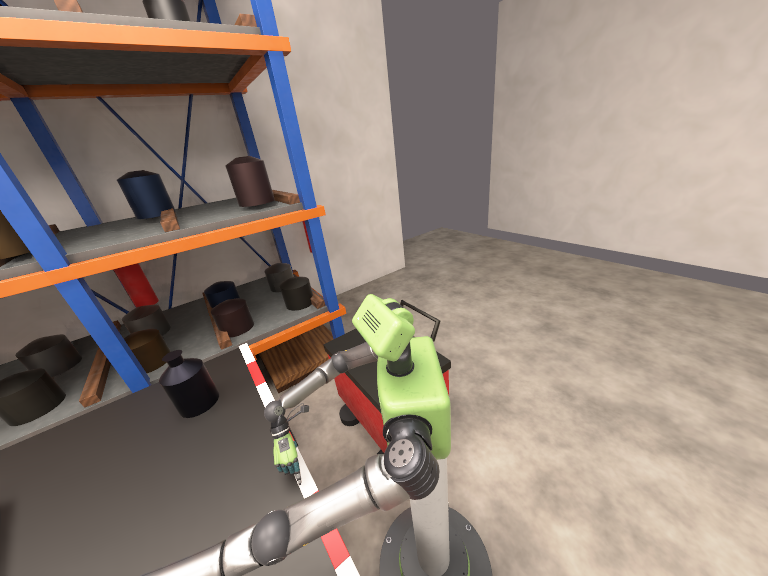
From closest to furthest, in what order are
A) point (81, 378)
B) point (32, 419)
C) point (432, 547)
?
point (432, 547) < point (32, 419) < point (81, 378)

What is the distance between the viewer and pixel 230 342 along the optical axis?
2.15 metres

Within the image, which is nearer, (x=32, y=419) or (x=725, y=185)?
(x=32, y=419)

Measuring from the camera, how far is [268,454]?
3.745 feet

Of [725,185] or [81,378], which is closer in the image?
[81,378]

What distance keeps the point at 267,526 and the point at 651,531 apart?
1939 millimetres

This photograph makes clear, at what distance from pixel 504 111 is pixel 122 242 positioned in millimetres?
5648

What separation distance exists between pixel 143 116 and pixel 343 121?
1933 millimetres

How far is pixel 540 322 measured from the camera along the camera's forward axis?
3042 millimetres

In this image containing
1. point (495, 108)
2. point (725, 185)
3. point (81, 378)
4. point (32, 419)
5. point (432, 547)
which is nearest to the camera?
point (432, 547)

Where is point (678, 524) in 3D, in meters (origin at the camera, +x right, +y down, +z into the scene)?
(1.502, 1.207, 1.457)

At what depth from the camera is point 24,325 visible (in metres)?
2.42

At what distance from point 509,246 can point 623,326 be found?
8.114 feet

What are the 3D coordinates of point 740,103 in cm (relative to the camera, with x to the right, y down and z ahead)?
(375.1, -194.1, 300.4)

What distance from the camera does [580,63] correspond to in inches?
154.58

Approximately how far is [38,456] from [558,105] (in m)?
6.22

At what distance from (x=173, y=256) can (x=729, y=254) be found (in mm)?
6226

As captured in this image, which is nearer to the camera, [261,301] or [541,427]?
[541,427]

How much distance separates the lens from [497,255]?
15.573 feet

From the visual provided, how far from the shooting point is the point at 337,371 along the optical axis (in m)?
1.23

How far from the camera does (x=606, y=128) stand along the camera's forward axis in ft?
12.95

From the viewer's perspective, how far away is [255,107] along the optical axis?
2882 millimetres

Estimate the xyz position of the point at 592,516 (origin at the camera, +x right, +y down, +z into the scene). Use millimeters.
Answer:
(1115, 1222, 1527)
